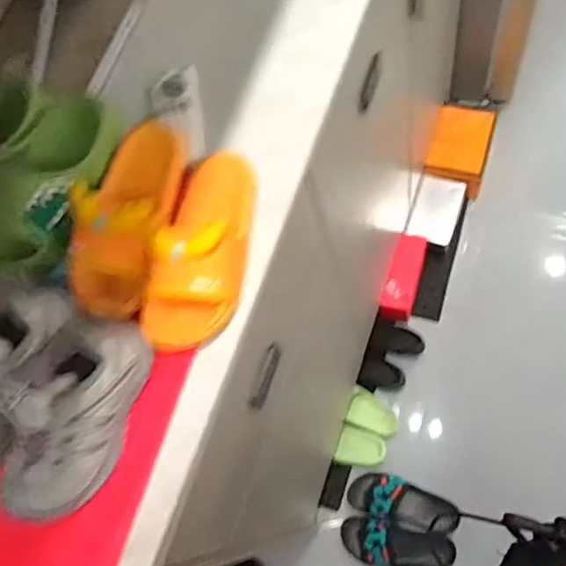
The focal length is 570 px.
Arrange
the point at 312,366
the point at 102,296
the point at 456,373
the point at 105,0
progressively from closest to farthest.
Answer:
the point at 102,296 < the point at 105,0 < the point at 312,366 < the point at 456,373

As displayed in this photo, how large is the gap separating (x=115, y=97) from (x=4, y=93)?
10.3cm

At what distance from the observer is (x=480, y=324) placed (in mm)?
2095

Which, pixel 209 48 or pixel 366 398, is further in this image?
pixel 366 398

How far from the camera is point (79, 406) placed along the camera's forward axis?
469 millimetres

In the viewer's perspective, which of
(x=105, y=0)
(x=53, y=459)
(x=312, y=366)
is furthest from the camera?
(x=312, y=366)

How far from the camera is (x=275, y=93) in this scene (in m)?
0.64

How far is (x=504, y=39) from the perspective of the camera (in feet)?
4.78

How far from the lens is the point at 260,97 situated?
2.084ft

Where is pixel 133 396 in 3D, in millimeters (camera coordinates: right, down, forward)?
(-130, 101, 513)

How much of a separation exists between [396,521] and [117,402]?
1012mm

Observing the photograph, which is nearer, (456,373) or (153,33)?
(153,33)

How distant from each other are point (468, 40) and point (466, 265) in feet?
2.81

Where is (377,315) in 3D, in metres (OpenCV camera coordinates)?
(0.232, 0.080, 1.375)

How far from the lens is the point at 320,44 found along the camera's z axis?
24.92 inches

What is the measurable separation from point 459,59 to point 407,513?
46.16 inches

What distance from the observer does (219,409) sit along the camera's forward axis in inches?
20.60

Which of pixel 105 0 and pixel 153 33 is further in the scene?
pixel 105 0

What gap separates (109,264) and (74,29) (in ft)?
1.07

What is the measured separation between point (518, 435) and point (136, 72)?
70.74 inches

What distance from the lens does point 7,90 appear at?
60.8cm

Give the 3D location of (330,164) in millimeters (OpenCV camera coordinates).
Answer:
(57, -136, 671)

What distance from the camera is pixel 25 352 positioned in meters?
0.49
